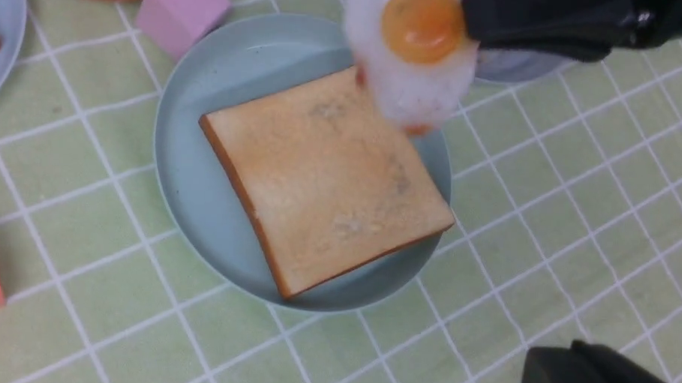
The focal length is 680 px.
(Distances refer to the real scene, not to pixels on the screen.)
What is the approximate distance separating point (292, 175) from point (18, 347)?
0.167 metres

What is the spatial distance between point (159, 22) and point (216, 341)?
18.2 centimetres

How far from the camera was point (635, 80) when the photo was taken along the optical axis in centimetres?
56.4

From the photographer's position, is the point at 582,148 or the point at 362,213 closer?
the point at 362,213

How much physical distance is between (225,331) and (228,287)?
0.081 ft

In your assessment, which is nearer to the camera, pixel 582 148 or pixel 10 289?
pixel 10 289

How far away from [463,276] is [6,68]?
293 millimetres

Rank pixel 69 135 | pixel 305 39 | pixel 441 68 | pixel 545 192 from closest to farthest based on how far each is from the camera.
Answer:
pixel 441 68
pixel 69 135
pixel 305 39
pixel 545 192

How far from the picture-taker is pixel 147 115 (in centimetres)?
38.7

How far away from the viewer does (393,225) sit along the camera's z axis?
0.391m

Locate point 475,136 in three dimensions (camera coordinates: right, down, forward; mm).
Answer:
(93, -38, 480)

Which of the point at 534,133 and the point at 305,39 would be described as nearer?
the point at 305,39

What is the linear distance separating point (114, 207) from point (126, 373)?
0.292 feet

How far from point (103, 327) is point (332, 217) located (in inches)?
5.33

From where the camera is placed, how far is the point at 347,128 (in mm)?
401

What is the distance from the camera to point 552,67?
1.703 ft

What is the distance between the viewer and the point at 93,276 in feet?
1.135

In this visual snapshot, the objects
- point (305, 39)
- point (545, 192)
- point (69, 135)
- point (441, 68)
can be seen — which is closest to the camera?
point (441, 68)

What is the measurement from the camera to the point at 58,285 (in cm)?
33.8

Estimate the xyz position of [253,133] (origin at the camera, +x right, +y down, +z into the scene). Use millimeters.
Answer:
(-50, -33, 385)

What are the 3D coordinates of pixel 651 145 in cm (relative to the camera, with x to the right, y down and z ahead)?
(24.1, -3.6, 54.7)

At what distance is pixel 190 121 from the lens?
0.394m

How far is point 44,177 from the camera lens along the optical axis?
0.353m
